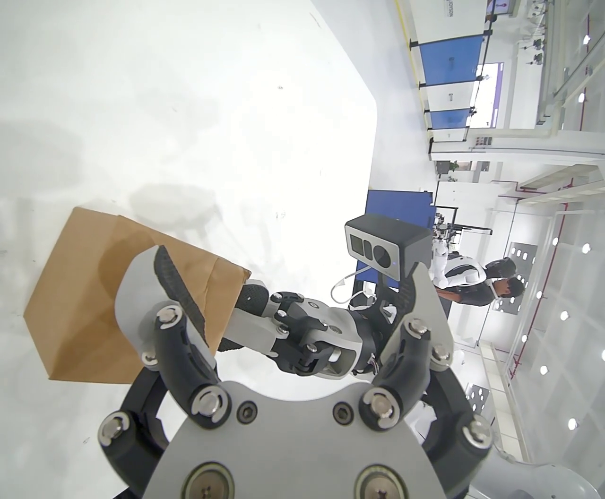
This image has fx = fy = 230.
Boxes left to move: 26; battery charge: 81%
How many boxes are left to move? 26 boxes
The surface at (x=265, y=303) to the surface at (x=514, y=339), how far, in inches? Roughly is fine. Roughly 359 inches
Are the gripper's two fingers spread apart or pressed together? The two fingers are spread apart.
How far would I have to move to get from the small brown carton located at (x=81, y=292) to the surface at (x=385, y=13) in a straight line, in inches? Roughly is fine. Roughly 141 inches
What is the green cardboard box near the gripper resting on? The box is brown, not green; it's on a white surface.
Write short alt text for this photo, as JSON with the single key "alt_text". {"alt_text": "Wrist camera view of a robot gripper above a white surface, with a cardboard box, another robot arm and a person in the background"}
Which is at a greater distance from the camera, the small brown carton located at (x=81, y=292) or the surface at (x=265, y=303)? The surface at (x=265, y=303)
